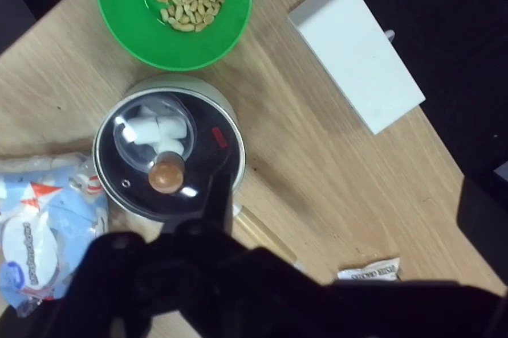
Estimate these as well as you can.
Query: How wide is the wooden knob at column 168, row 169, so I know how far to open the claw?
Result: 35 mm
